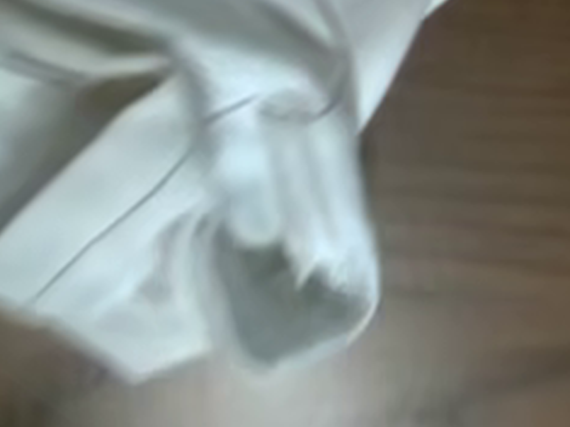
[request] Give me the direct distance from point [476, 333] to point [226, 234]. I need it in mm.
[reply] 71 millimeters
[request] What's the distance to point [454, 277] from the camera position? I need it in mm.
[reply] 200 millimeters
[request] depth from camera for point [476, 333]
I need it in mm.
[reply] 206 millimeters
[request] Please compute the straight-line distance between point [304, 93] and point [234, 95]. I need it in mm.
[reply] 16 millimeters
